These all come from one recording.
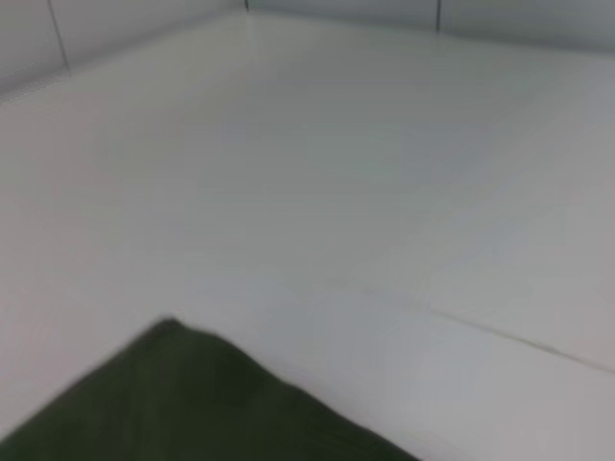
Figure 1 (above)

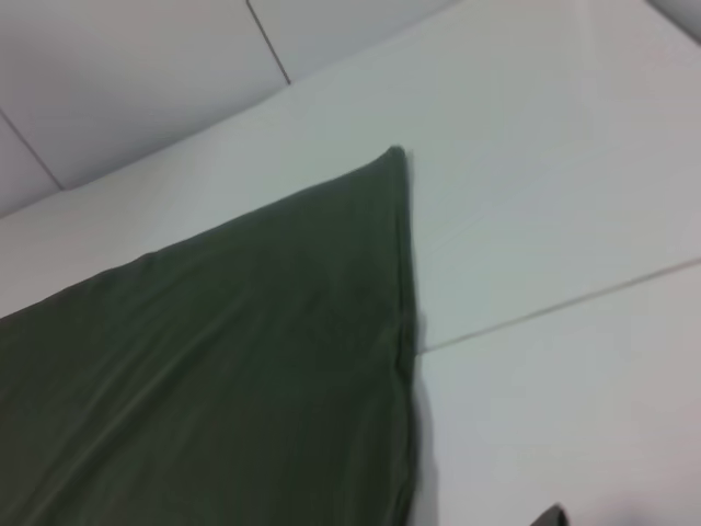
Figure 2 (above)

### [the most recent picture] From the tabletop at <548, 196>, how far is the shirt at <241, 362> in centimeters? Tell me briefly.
Roughly 24.2 centimeters.

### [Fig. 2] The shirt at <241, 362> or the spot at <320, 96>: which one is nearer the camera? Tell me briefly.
The nearer one is the shirt at <241, 362>.

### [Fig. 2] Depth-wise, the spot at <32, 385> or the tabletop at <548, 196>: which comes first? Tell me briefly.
Pretty sure it's the tabletop at <548, 196>.

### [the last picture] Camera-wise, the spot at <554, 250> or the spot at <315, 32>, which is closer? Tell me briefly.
That's the spot at <554, 250>.

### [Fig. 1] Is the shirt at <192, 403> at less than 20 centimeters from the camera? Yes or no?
no

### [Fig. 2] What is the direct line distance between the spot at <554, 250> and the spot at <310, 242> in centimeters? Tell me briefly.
That's roughly 21.7 centimeters.

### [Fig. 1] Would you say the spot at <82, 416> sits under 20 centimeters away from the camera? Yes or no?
no

